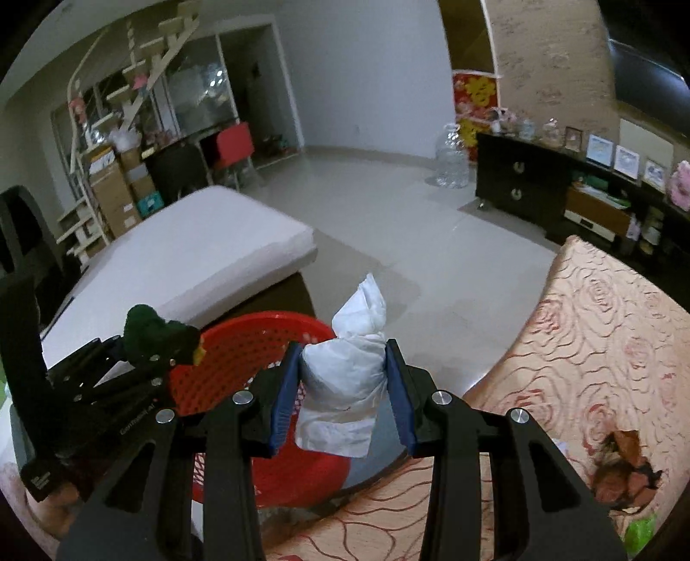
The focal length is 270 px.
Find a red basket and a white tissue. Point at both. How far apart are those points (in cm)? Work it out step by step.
Red basket: at (243, 345), depth ≈ 28.9 cm
White tissue: at (343, 376), depth ≈ 10.3 cm
Gap across the image ≈ 12.2 cm
Depth gap = 28.9 − 10.3 = 18.6 cm
Distance = √(gap across the image² + depth gap²) = √(12.2² + 18.6²) = 22.2 cm
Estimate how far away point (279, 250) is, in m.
0.49
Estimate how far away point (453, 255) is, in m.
1.04
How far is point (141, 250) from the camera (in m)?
0.58
